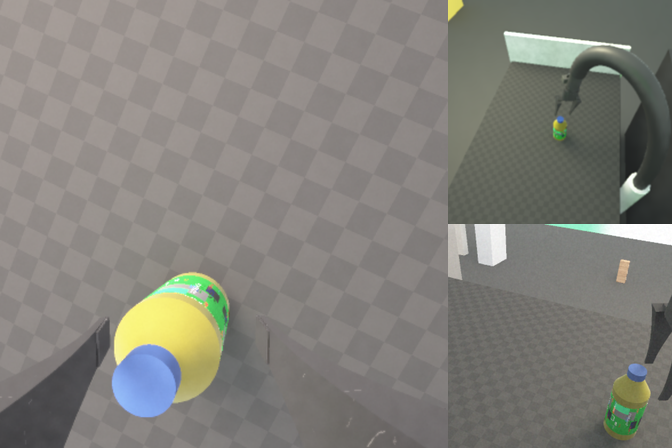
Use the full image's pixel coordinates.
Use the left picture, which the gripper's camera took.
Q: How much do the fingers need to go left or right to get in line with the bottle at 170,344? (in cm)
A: left by 0.6
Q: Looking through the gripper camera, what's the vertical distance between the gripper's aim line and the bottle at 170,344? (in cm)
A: down by 1.2
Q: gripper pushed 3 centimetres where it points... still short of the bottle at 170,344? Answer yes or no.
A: no
